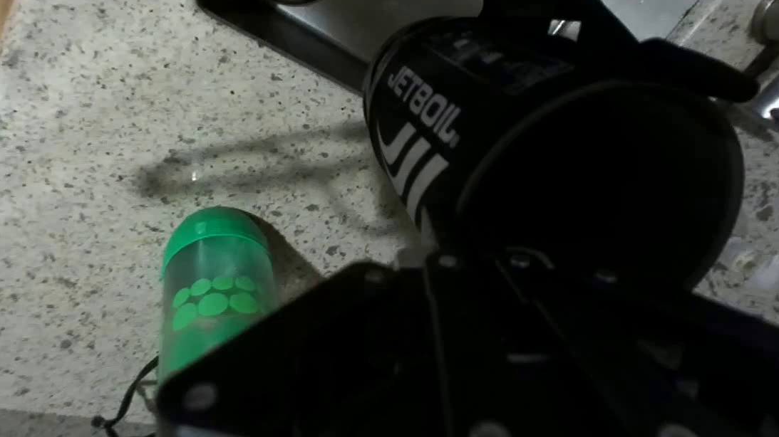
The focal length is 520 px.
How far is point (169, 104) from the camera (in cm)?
39.0
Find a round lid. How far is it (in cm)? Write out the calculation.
Location: (218, 220)
Edges: (167, 244), (257, 226)
Apparent size = √((257 − 167)² + (244 − 226)²) = 92 px
Physical size ≈ 7.2 cm
Distance = focal length × physical size ÷ apparent size = 520 × 7.2 ÷ 92 = 40.7 cm
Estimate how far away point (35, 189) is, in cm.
39.8
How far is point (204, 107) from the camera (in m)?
0.398
